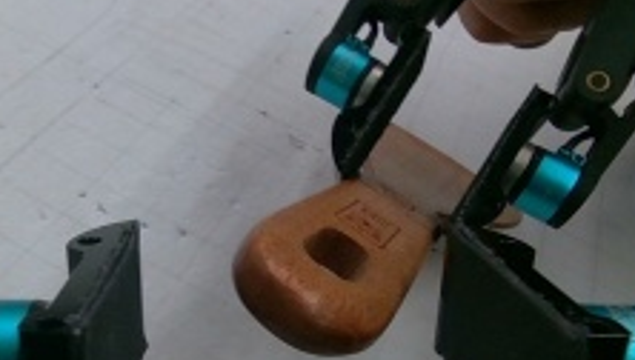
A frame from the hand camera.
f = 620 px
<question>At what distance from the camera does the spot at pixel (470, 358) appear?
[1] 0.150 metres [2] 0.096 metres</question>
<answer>[2]</answer>
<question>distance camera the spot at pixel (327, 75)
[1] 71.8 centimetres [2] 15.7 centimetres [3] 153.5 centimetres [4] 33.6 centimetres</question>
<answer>[2]</answer>
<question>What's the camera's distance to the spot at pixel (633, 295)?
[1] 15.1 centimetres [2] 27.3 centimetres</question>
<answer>[2]</answer>
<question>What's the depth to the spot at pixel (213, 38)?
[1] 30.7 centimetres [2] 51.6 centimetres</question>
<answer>[1]</answer>
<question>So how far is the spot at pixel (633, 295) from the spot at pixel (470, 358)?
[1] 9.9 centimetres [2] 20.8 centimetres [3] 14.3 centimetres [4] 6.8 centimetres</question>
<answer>[2]</answer>
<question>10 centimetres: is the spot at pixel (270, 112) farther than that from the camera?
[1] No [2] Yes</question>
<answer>[2]</answer>
